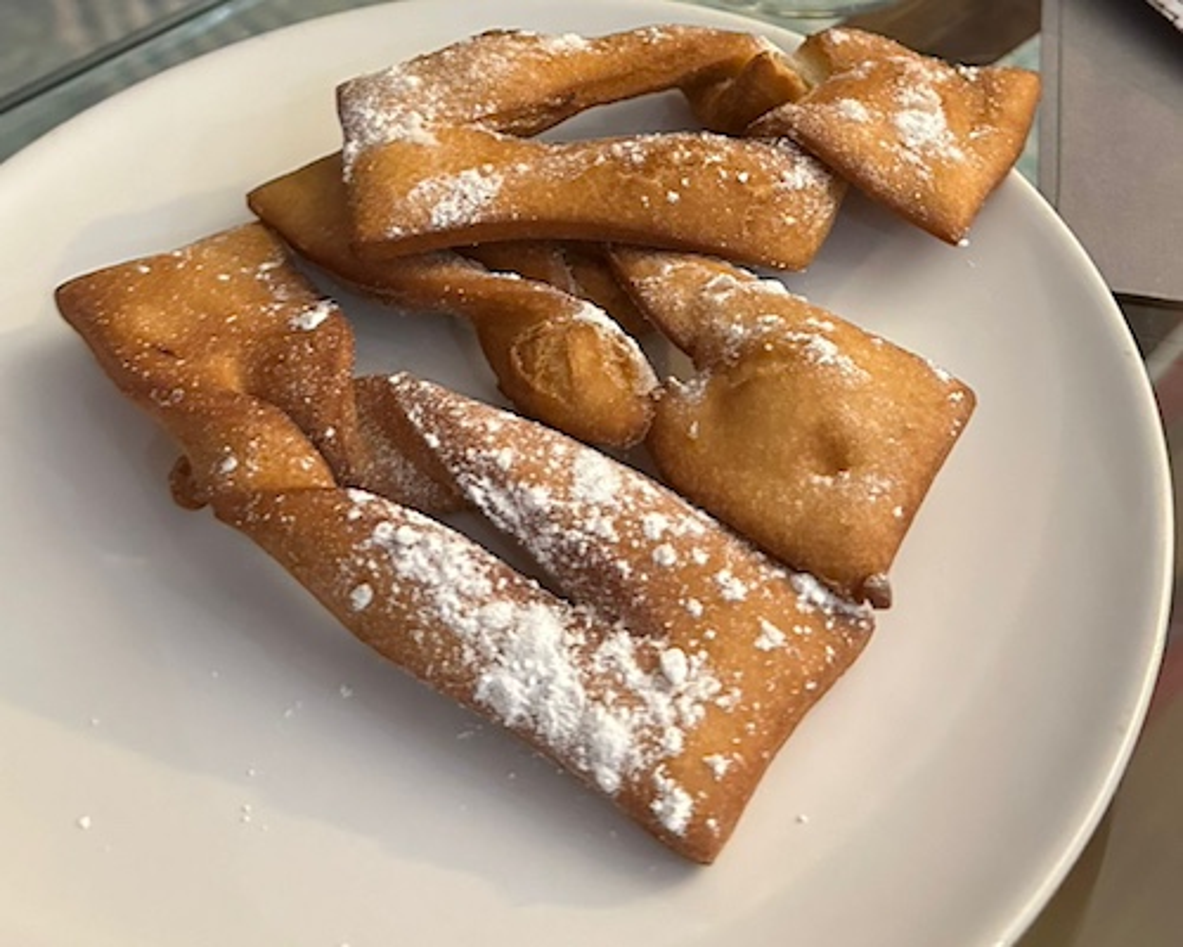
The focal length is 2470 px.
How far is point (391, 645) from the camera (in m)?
0.379
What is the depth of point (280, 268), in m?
0.424
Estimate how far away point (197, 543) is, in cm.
40.6
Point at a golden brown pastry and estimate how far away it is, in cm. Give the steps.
Location: (441, 595)
Opposite edges: (72, 282), (774, 744)
Span in the image = √((774 − 72)² + (744 − 282)²) = 840 px
Actual span ≈ 13.0 cm
Distance = focal length × actual span ÷ span in the image = 2470 × 13.0 ÷ 840 = 38.2 cm
